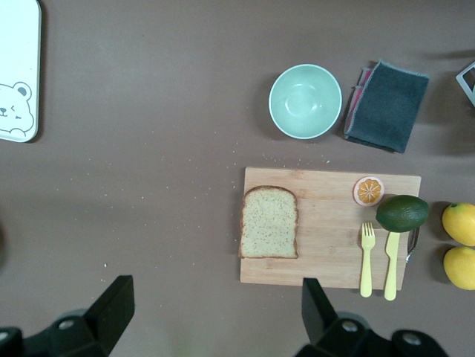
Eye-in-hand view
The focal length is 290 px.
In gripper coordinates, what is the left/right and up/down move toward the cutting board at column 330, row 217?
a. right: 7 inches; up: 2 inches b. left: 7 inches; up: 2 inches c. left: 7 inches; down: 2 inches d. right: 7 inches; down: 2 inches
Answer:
d
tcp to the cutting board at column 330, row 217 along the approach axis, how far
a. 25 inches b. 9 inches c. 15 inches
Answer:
c
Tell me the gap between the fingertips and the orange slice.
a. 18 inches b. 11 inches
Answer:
a
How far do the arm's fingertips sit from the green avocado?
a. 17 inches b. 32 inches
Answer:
a
